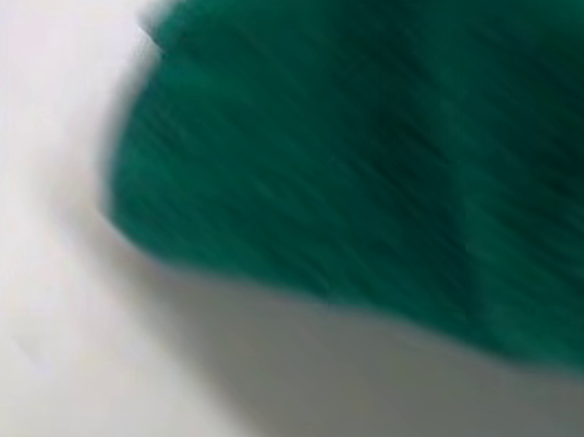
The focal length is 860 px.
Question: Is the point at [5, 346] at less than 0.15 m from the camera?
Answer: no

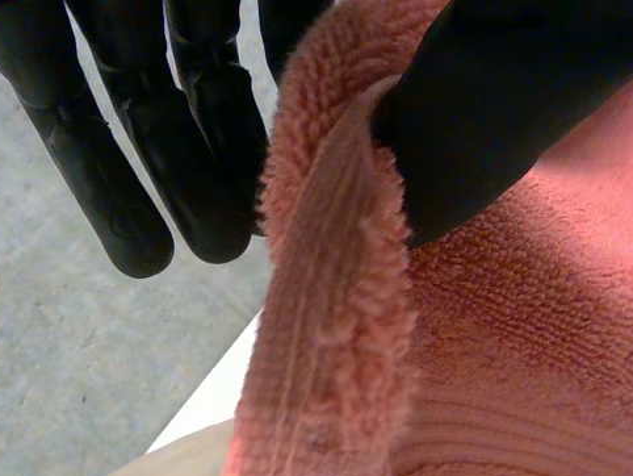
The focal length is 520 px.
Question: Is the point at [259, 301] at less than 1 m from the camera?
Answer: yes

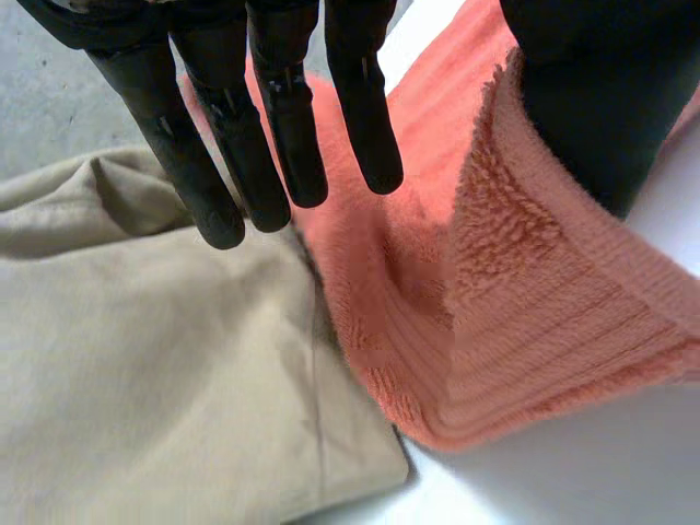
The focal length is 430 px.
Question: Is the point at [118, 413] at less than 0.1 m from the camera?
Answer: no

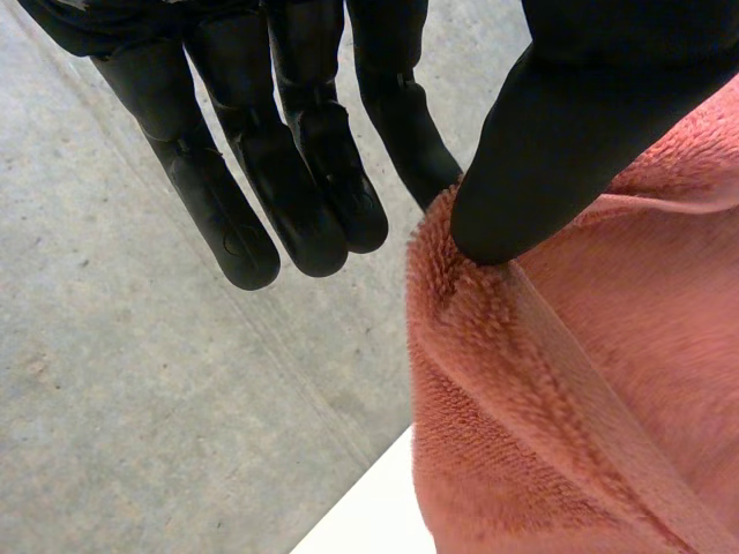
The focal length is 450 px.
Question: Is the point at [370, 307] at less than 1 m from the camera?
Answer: yes

